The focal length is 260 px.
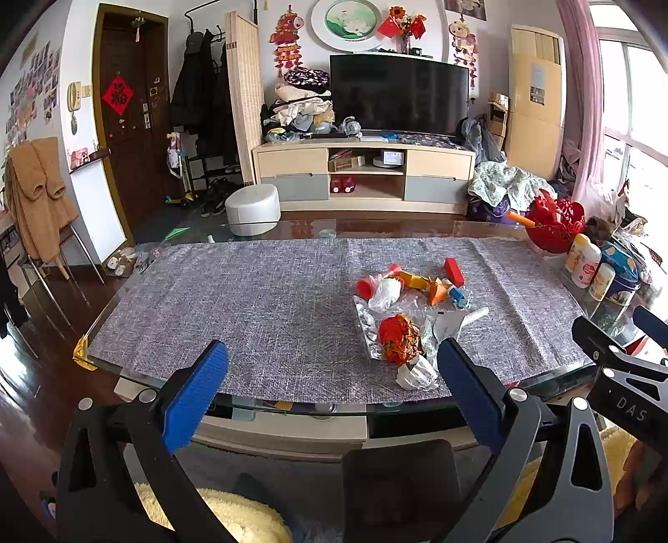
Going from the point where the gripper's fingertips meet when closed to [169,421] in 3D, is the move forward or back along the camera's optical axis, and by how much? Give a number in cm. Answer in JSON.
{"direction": "back", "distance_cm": 7.4}

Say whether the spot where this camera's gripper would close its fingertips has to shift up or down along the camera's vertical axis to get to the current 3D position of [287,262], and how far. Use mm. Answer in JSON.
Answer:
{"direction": "up", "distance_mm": 48}

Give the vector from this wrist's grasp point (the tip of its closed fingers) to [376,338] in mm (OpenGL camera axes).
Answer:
(56, -58, -202)

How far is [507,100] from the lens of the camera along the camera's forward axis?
1308 mm

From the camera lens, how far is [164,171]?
1.92m

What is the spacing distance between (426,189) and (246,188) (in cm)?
117.4

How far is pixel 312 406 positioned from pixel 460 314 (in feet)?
0.87

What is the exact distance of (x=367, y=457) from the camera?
0.34 metres

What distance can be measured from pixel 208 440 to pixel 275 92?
2178 mm

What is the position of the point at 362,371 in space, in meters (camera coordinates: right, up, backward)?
(0.036, -0.133, -0.315)

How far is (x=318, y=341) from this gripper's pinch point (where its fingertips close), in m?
0.24

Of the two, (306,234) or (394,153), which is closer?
(306,234)

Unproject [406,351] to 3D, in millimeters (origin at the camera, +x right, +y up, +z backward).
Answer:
(88, -102, -298)

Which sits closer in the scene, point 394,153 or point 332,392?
point 332,392

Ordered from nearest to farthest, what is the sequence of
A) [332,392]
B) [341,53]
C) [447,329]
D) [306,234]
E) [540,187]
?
1. [332,392]
2. [447,329]
3. [306,234]
4. [540,187]
5. [341,53]

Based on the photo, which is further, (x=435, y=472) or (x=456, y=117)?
(x=456, y=117)

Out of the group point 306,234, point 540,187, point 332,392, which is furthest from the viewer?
point 540,187

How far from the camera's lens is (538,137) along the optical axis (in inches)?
50.07

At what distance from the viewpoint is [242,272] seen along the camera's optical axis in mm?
503

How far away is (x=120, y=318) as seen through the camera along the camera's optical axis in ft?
1.26

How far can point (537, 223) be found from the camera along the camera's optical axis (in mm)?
533

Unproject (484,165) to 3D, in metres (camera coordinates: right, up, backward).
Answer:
(1.045, 0.726, -1.477)

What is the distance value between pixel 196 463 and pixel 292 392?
0.51m

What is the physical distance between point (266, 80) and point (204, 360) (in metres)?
2.22

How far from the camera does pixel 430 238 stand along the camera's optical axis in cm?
59.2

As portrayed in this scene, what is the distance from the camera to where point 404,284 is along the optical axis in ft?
1.40

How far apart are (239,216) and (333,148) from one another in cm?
76.4
